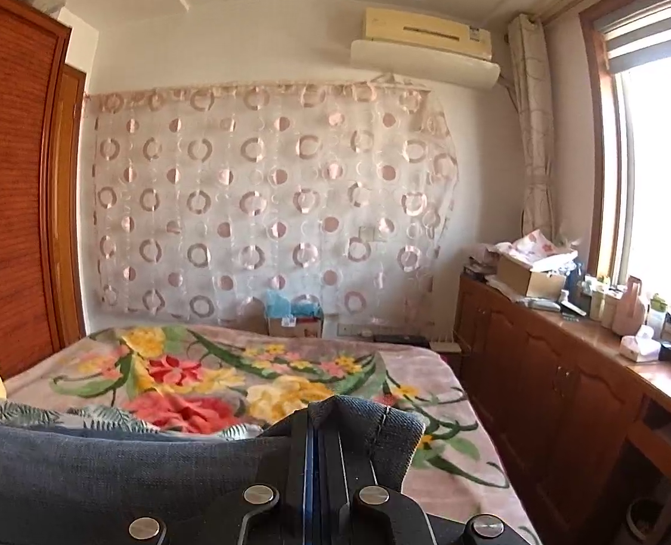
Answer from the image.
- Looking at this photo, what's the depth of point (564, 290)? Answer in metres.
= 1.526
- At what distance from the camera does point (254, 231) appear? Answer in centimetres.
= 211.6
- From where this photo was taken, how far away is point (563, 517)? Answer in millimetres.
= 944
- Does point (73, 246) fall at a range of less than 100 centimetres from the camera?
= No.
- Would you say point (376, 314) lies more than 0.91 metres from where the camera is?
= Yes.
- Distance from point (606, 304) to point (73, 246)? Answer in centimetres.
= 294.9
